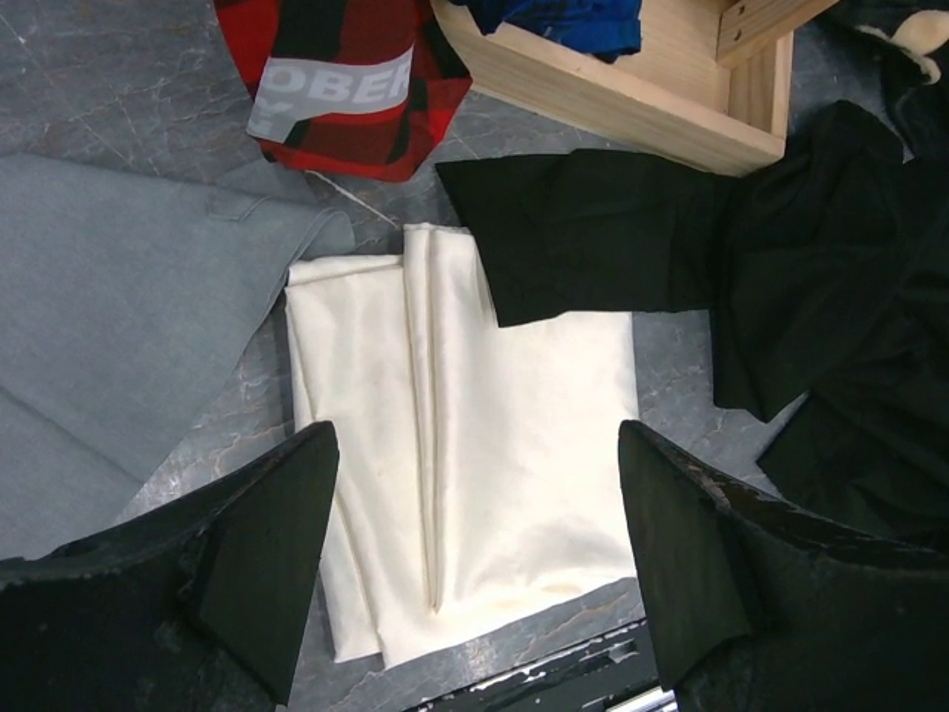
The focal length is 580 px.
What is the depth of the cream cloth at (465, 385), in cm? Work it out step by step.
True size ≈ 24.4 cm
Endpoints: (440, 229), (505, 623)
Size in the image = √((505 - 440)² + (623 - 229)²) = 399 px
Distance from the camera = focal length · true size / size in the image = 580 · 24.4 / 399 = 35.5 cm
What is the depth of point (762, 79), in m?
0.444
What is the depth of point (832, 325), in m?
0.409
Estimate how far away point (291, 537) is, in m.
0.111
